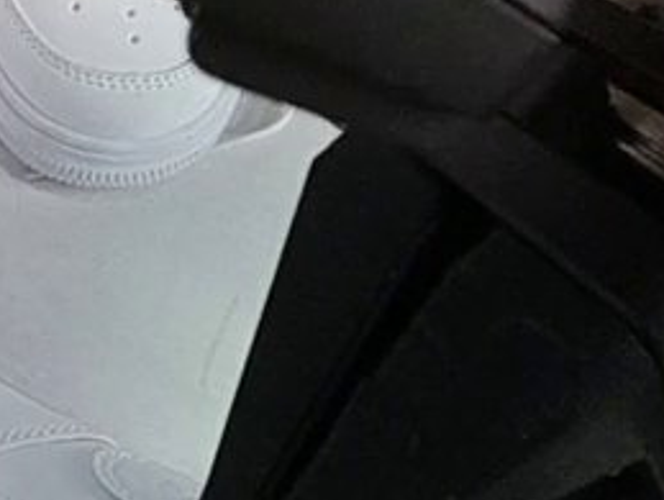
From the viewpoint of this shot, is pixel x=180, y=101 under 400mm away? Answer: yes
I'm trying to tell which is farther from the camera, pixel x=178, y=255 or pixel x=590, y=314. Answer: pixel x=178, y=255
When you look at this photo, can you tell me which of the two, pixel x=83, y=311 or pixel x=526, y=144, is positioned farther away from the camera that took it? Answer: pixel x=83, y=311
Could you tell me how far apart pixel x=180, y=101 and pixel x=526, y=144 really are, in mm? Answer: 170mm
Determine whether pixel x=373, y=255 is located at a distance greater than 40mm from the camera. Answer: yes
